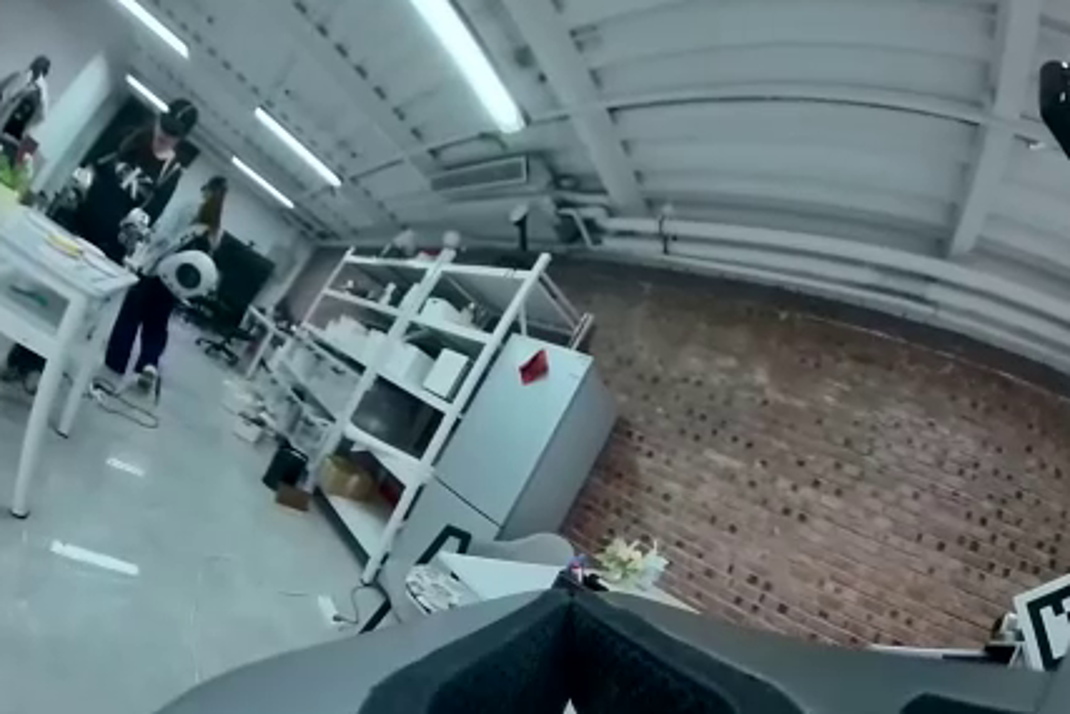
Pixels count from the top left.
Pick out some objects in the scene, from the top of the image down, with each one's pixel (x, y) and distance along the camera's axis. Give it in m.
1. white storage box: [407, 364]; 2.314 m
2. white storage box: [447, 372]; 2.076 m
3. cardboard box: [339, 477]; 2.118 m
4. grey chair: [552, 549]; 1.358 m
5. white table: [484, 577]; 0.753 m

